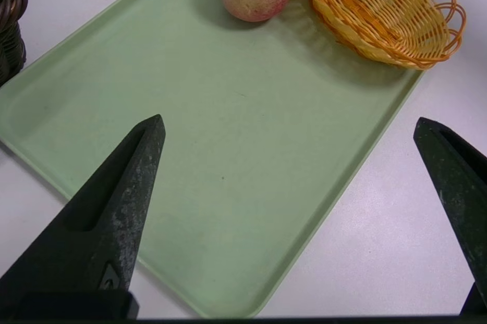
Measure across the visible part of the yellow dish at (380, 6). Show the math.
Real size ≈ 14.1 cm
Edge pixels: (314, 9), (463, 9)
Size in pixels = 463 - 314 = 149 px
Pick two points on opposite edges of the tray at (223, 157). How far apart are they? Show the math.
Real size ≈ 27.4 cm
Edge pixels: (85, 24), (331, 209)
Size in pixels = √((331 - 85)² + (209 - 24)²) = 308 px
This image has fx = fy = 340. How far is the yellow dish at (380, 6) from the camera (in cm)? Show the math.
Distance from the camera = focal length · real size / size in pixels = 340 · 14.1 / 149 = 32.2 cm
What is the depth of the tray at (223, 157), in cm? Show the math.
Distance from the camera = focal length · real size / size in pixels = 340 · 27.4 / 308 = 30.2 cm
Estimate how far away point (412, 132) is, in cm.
33.0
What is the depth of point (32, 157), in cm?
26.3
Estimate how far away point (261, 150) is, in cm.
29.7
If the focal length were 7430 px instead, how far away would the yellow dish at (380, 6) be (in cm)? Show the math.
Distance from the camera = focal length · real size / size in pixels = 7430 · 14.1 / 149 = 703.1 cm
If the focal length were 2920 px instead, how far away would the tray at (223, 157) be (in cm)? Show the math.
Distance from the camera = focal length · real size / size in pixels = 2920 · 27.4 / 308 = 259.8 cm
